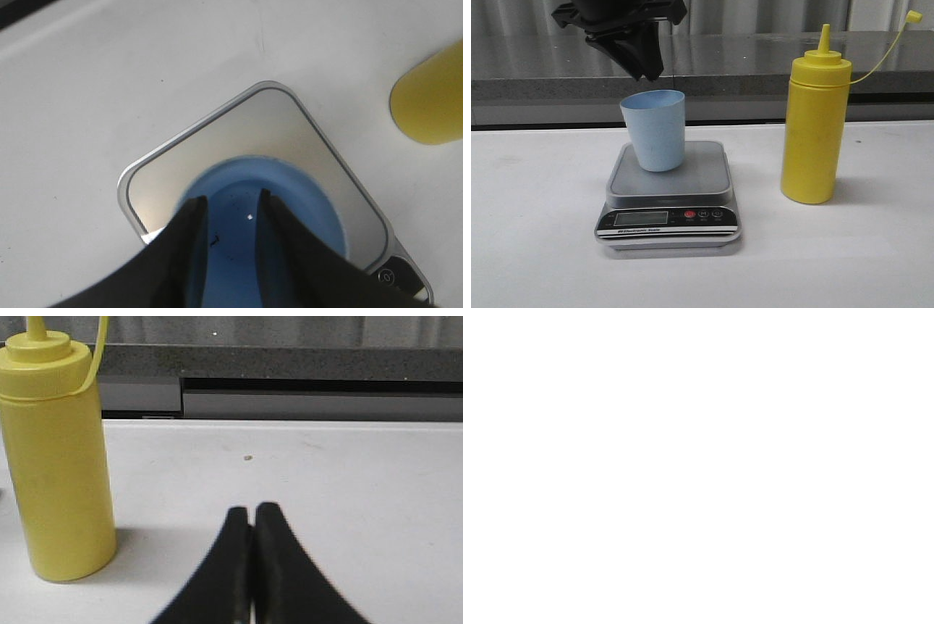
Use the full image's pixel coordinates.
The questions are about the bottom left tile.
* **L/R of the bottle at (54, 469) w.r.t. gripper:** left
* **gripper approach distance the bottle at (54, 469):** 189 mm
